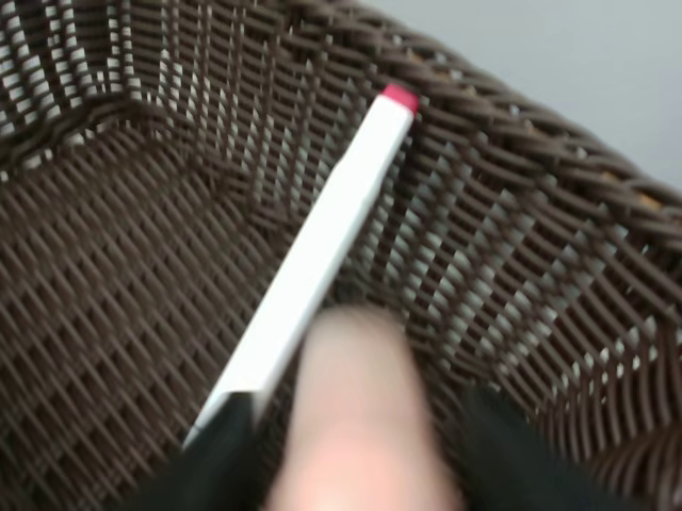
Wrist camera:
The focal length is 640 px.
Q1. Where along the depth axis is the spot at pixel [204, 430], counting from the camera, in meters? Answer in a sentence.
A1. Relative to the camera, the spot at pixel [204, 430] sits at a depth of 0.100 m.

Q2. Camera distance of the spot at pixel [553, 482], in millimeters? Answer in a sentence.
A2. The spot at pixel [553, 482] appears at a camera distance of 84 mm.

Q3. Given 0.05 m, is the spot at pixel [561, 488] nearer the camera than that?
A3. no

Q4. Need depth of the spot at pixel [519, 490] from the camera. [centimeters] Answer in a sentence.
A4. Along the camera's viewing axis, the spot at pixel [519, 490] is 9.2 cm out.

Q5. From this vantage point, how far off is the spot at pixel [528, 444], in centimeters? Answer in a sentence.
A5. The camera is separated from the spot at pixel [528, 444] by 9.4 cm.

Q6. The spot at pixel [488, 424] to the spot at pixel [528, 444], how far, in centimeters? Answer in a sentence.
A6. The real-world distance between the spot at pixel [488, 424] and the spot at pixel [528, 444] is approximately 1.2 cm.

